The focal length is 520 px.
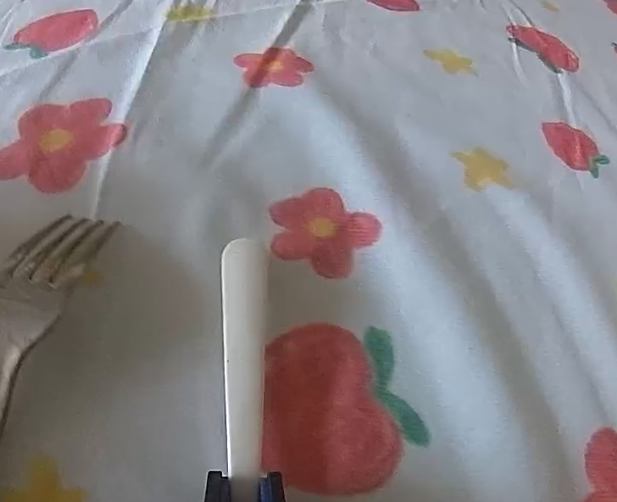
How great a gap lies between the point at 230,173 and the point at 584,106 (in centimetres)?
19.7

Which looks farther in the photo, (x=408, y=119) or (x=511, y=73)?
(x=511, y=73)

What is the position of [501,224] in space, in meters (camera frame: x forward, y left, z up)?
(0.184, -0.071, 0.012)

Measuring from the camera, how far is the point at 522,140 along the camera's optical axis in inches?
8.60

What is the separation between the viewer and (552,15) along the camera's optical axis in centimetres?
32.3

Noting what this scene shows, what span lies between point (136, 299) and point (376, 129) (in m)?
0.12

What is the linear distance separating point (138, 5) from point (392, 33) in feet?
0.45

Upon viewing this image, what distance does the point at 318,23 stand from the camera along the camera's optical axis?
0.840 ft

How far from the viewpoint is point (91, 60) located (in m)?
0.22

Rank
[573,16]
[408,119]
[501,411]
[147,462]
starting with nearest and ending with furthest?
1. [147,462]
2. [501,411]
3. [408,119]
4. [573,16]

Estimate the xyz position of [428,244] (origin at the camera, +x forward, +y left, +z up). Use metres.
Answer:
(0.173, -0.040, 0.003)

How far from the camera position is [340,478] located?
4.89 inches

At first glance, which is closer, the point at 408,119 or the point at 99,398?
the point at 99,398

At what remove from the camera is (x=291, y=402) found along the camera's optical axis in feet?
0.44

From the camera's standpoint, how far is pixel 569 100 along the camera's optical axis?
0.821ft

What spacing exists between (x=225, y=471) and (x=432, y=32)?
246 millimetres

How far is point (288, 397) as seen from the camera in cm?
13.6

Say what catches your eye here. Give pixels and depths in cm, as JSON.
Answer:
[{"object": "white plastic fork", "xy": [241, 343], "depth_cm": 14.1}, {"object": "metal fork", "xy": [9, 343], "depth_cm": 12.9}]
